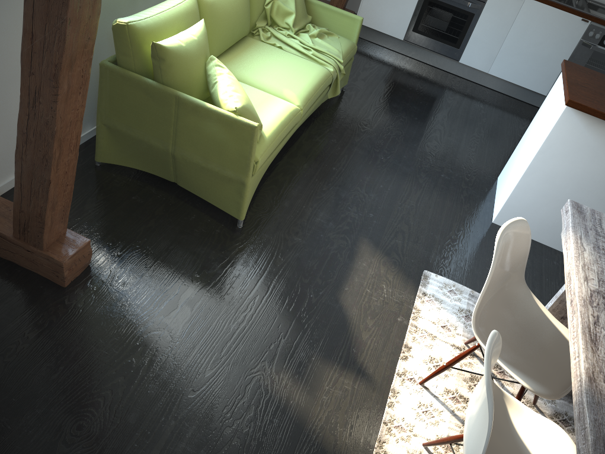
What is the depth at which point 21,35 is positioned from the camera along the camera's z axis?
226cm

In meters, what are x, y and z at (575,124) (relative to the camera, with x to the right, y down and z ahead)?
(1.52, -0.57, 2.92)

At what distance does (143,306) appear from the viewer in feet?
7.41

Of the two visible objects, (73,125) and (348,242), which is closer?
(73,125)

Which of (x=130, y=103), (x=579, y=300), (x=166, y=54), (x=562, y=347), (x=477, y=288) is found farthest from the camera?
(x=477, y=288)

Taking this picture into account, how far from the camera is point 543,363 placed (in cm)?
202

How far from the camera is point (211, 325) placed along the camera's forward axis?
89.6 inches

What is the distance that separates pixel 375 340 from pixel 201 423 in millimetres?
894

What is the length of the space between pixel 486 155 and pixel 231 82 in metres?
2.36

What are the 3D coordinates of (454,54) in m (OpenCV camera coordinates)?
(1.49, -1.69, 5.13)

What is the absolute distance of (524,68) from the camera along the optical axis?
16.3 ft

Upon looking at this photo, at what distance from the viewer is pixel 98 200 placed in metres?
2.68

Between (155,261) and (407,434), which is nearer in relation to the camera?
(407,434)

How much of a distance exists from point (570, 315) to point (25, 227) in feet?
6.75

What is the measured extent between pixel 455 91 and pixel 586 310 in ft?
11.9

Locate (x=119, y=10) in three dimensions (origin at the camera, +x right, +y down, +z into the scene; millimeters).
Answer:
(-982, -1162, 2826)

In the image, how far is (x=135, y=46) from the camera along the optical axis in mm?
2470

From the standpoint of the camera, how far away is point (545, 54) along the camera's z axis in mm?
4850

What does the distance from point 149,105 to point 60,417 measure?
1.45 meters

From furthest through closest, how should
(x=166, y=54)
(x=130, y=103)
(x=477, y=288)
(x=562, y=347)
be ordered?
(x=477, y=288) > (x=130, y=103) > (x=166, y=54) > (x=562, y=347)

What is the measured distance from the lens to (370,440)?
6.74 feet

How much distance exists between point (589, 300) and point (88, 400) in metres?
1.78

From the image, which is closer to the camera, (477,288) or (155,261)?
(155,261)
